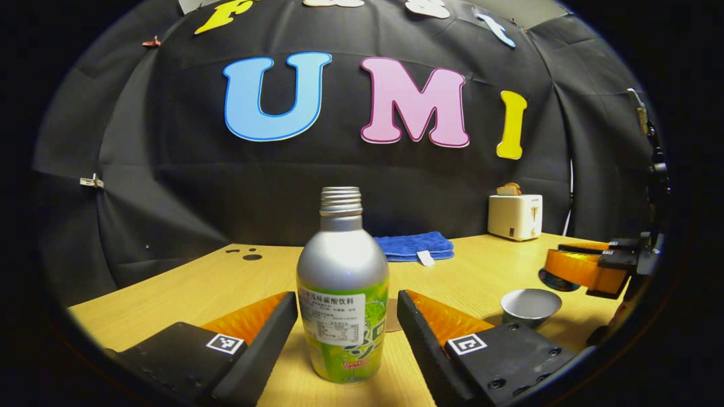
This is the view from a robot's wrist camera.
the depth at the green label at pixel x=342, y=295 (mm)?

117

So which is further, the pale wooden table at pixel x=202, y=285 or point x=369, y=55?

point x=369, y=55

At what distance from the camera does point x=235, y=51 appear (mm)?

416

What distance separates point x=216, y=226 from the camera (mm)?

549

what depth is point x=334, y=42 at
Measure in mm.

469

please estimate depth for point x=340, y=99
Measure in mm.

519

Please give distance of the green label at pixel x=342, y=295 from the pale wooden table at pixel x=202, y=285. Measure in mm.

382

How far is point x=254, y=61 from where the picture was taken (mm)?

437

